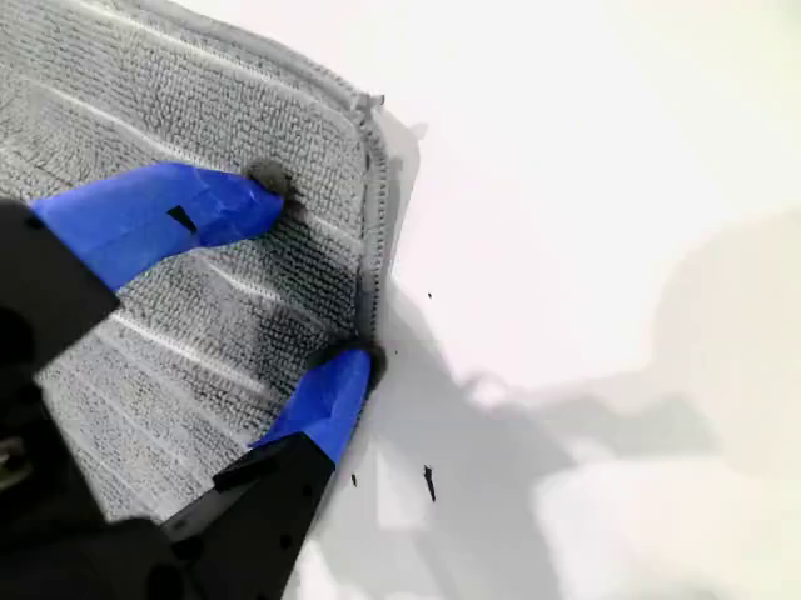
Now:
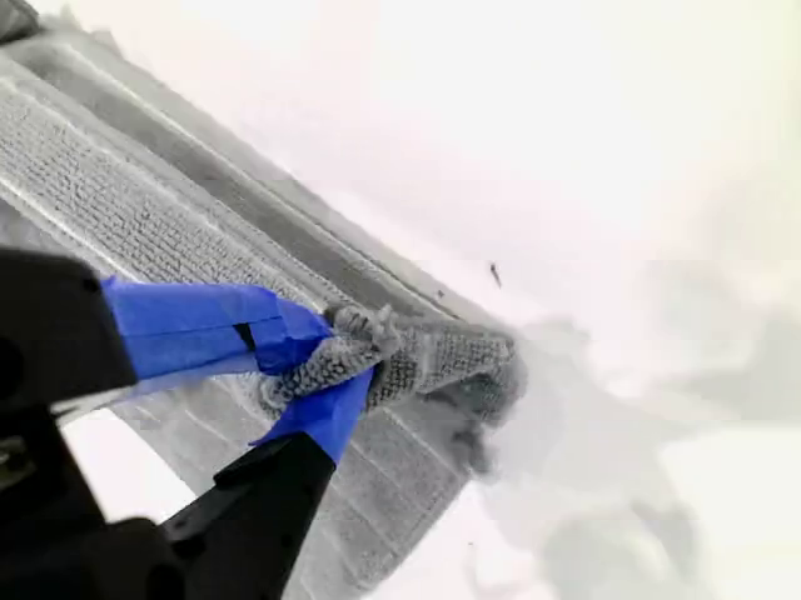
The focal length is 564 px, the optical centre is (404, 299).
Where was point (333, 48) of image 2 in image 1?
out of view
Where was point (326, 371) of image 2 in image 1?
moved
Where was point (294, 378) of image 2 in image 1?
moved
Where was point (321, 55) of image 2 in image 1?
out of view
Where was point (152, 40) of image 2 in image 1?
out of view
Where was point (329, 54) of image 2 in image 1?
out of view
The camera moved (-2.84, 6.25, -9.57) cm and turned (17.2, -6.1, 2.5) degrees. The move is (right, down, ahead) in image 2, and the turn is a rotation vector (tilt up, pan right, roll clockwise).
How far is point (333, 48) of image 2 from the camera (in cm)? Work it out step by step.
Match in image 1: out of view, so can't triangulate
Estimated depth ≈ 18.5 cm
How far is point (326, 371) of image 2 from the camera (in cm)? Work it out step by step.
Match in image 1: it moved, so can't triangulate
Estimated depth ≈ 11.9 cm
